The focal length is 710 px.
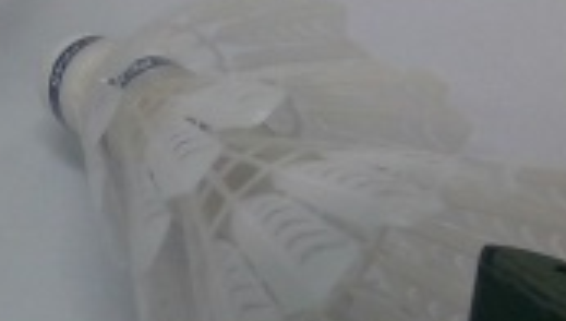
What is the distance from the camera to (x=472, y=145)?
0.169 metres

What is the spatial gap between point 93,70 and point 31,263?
0.153 ft

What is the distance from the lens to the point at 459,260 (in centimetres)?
13.7

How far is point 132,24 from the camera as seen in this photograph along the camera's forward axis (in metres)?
0.218

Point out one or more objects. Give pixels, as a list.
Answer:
- shuttlecock (273, 253)

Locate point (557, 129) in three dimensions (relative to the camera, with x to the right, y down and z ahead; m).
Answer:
(0.057, -0.006, 0.170)

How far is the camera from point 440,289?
5.59 inches

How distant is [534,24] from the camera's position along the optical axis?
0.195 meters

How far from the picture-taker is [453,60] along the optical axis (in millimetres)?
189

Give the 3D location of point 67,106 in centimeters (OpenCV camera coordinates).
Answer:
(-5.1, -1.3, 16.4)

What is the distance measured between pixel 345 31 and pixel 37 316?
0.111 m

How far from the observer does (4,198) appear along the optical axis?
0.173 m

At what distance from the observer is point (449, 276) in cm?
13.7
